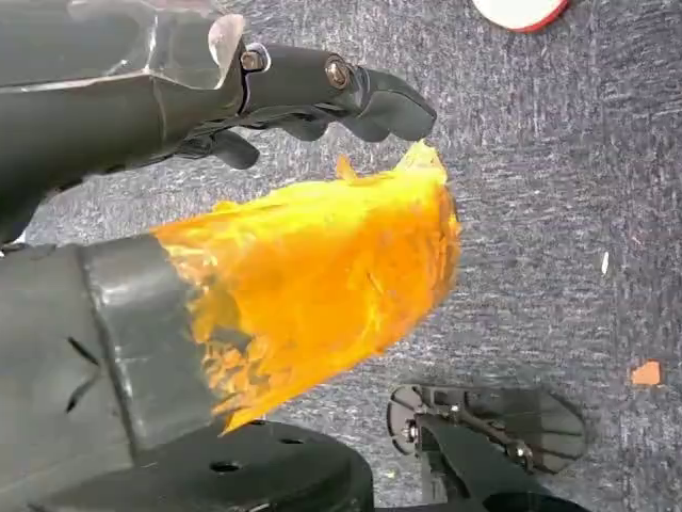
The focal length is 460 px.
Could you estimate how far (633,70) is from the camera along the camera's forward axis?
1.926 feet

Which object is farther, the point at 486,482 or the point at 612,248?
the point at 612,248

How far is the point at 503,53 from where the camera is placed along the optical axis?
67.0cm

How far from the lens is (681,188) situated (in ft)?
1.795

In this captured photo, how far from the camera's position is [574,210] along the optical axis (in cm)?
60.0

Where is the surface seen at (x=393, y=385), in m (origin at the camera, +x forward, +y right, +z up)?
(0.695, 0.079, -0.197)

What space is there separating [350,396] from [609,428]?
35.3 centimetres

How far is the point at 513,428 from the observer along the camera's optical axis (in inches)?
23.25

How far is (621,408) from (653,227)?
217 millimetres

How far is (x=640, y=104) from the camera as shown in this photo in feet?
1.897

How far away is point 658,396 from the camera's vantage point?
0.536 meters

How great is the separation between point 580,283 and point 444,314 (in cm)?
17.8

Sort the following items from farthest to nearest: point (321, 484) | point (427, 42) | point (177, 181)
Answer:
point (177, 181), point (427, 42), point (321, 484)

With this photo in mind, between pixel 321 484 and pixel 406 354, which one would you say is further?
pixel 406 354

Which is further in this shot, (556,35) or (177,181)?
(177,181)

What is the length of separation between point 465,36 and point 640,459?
2.008 ft

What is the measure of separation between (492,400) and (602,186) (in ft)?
1.012

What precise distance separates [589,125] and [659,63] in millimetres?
100

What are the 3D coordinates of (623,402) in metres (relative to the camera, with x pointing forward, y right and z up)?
(0.551, 0.334, -0.174)

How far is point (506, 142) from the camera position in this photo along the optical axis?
652 mm

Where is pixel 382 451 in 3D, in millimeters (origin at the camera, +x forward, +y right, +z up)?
(696, 62, -299)

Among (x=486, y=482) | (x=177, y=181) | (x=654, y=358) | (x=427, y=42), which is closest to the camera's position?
(x=486, y=482)

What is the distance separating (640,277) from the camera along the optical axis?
21.92 inches
